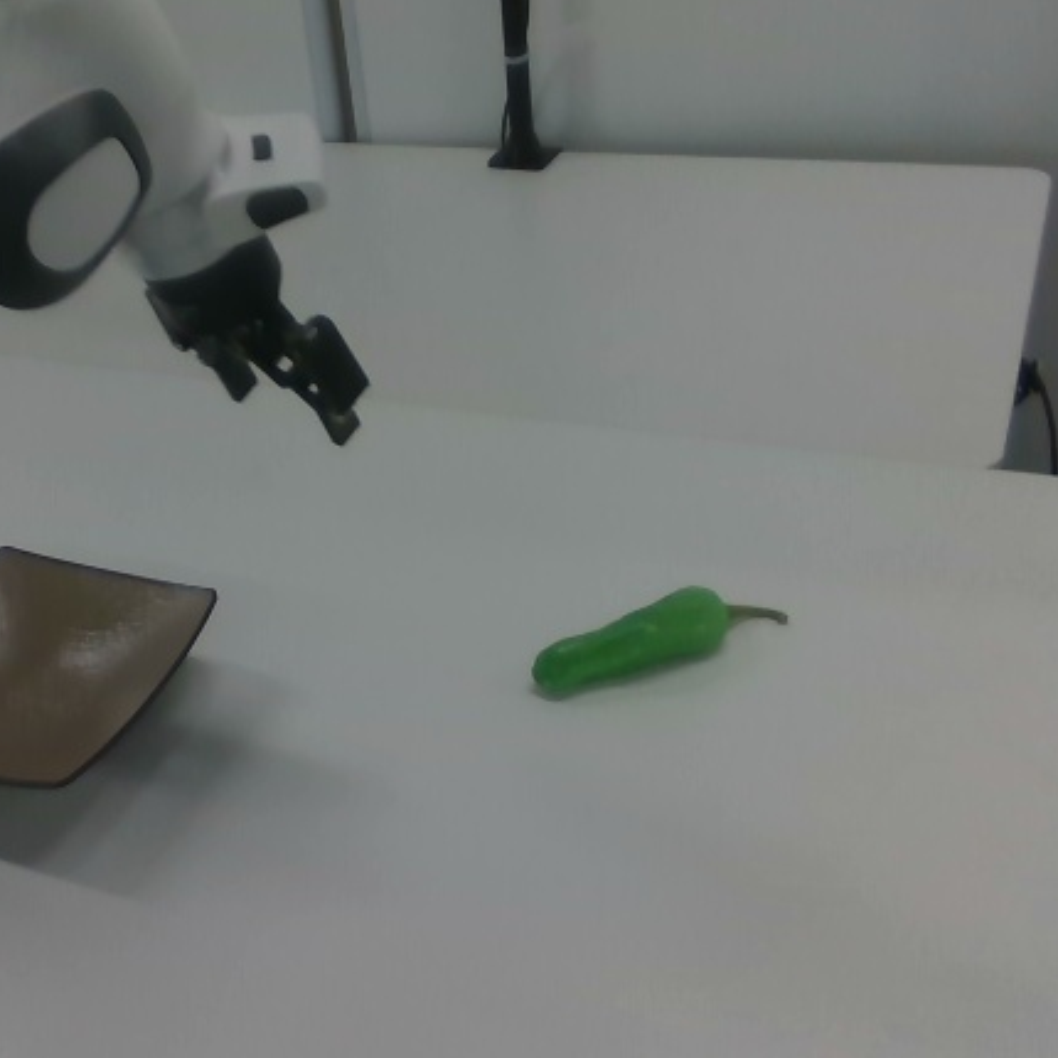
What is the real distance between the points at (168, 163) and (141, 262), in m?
0.066
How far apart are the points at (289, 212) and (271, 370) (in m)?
0.116
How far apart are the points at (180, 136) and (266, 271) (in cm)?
11.1
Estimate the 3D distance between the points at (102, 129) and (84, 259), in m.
0.062
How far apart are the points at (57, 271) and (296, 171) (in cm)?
15.1
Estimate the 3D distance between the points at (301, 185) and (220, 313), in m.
0.095
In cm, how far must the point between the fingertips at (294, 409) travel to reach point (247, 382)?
4.4
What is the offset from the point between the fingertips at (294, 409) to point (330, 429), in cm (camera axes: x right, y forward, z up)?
2.4, -4.6, -1.4
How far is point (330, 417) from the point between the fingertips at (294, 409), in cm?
5.6
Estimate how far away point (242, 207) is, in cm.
79.0
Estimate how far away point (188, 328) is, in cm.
85.6
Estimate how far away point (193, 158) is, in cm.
76.9
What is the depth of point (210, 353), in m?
0.923
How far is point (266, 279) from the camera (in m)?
0.848
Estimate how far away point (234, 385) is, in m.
0.977
